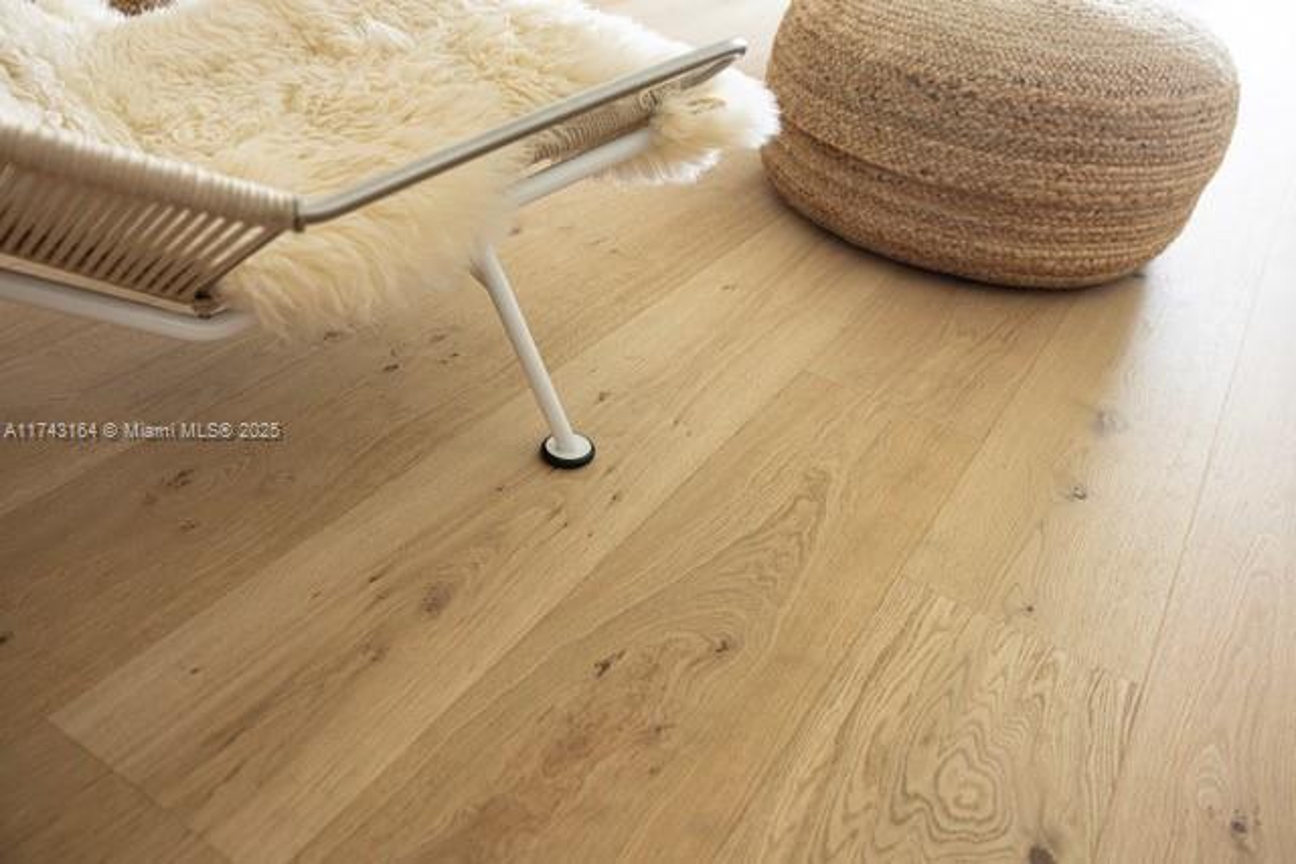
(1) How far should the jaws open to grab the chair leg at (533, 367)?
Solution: about 0.9 inches
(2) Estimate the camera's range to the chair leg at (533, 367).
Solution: about 40.5 inches
